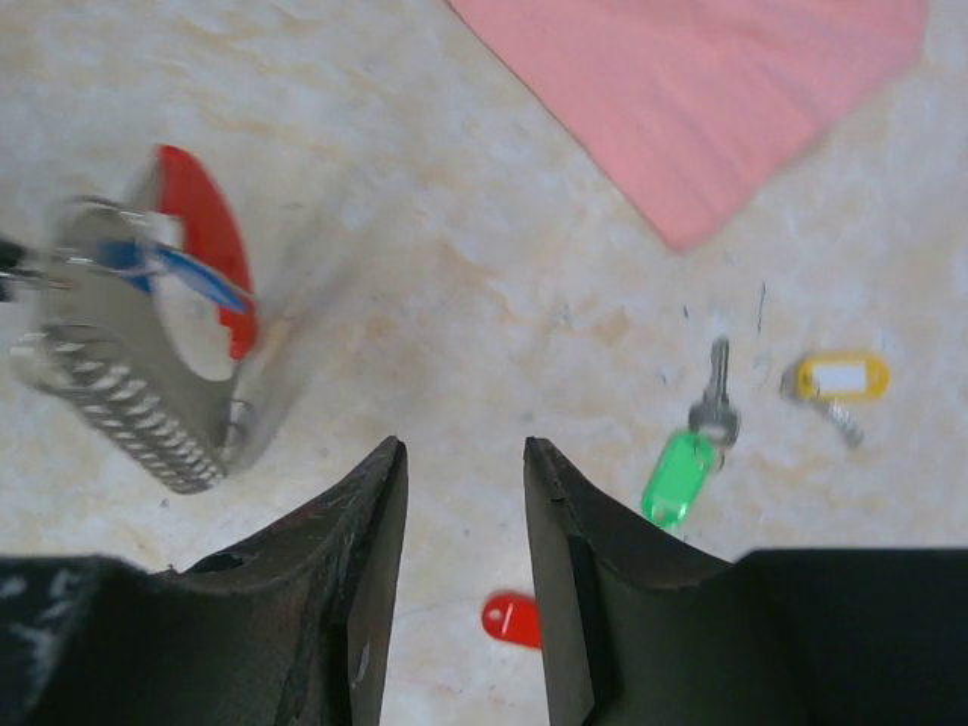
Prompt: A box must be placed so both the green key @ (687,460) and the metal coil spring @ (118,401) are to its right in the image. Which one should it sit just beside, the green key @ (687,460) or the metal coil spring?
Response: The metal coil spring

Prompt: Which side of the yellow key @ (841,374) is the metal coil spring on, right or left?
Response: Left

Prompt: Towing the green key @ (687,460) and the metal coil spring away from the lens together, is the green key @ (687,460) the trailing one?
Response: No

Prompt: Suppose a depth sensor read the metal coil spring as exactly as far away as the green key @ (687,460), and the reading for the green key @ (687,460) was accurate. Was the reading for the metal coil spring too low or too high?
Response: Too high

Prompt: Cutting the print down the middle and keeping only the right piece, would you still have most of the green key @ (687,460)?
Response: Yes

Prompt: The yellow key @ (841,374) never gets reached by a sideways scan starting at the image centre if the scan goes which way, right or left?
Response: Left

